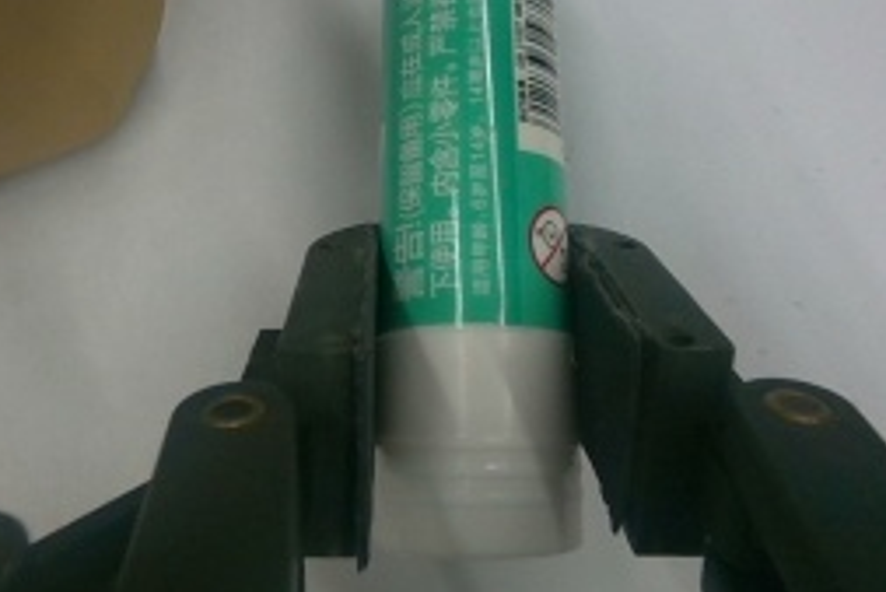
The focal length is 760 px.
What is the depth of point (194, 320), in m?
0.121
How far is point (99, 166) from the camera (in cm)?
12.5
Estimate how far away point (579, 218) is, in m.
0.130
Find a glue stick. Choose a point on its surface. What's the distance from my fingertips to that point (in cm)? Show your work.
Where the fingertips would meet: pixel (464, 288), depth ≈ 11.2 cm
Glue stick: pixel (474, 464), depth ≈ 8.2 cm
Ahead = object depth − fingertip depth = 8.2 − 11.2 = -3.0 cm
Right of the fingertips ≈ -0.1 cm
Down from the fingertips ≈ 1.7 cm
Straight-line distance = √(ahead² + right² + down²) = √((-3.0)² + (-0.1)² + 1.7²) = 3.4 cm
